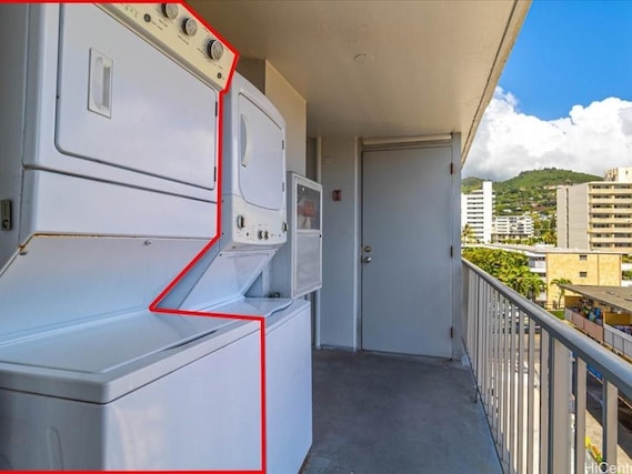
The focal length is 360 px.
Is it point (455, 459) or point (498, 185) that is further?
point (498, 185)

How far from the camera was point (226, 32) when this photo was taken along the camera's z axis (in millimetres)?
1835

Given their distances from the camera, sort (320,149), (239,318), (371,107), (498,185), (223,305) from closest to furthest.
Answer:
(239,318) → (223,305) → (371,107) → (320,149) → (498,185)

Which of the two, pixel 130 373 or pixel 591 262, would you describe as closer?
pixel 130 373

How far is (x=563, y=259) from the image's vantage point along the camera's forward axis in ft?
6.64

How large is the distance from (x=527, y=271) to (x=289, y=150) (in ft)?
6.61

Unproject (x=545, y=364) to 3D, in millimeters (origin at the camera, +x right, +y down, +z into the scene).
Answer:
(808, 449, 1253)

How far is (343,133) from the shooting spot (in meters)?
3.68

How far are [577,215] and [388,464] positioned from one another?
203cm

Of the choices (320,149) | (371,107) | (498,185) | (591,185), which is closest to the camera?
(591,185)

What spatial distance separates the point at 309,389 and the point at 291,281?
612mm

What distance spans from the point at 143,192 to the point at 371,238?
3089 millimetres

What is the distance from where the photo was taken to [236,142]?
52.7 inches

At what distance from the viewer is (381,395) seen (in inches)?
108

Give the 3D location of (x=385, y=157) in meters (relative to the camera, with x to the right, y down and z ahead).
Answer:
(0.74, -0.84, 3.77)

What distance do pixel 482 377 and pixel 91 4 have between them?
2.78 meters

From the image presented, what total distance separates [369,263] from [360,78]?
1973 mm

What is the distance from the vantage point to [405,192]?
12.2 ft

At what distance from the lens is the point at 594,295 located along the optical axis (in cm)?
117

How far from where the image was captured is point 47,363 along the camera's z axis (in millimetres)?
753

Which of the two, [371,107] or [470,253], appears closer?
[371,107]

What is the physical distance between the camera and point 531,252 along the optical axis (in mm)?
3072

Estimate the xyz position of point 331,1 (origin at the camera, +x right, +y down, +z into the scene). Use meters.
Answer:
(0.07, -1.05, 1.60)
